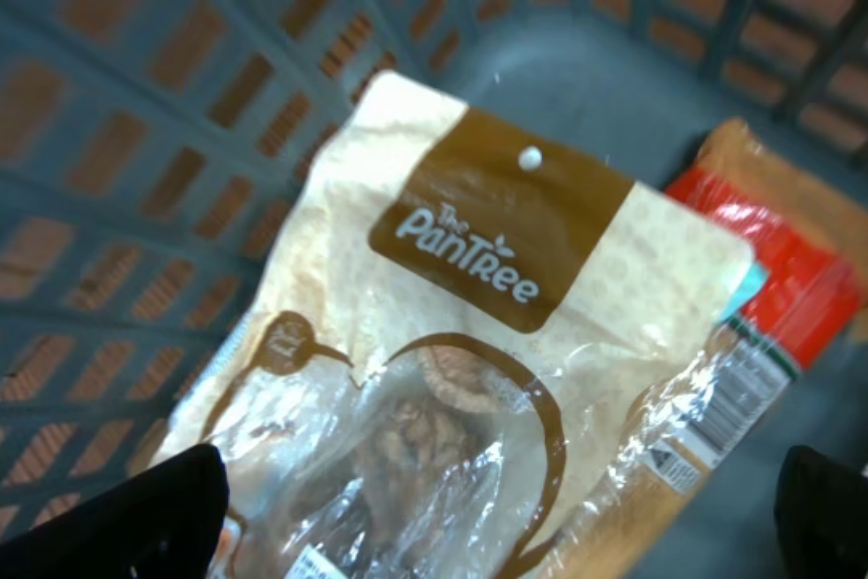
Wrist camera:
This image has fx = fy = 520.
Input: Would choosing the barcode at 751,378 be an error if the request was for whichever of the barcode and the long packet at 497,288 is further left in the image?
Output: yes
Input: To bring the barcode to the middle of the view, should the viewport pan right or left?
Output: right
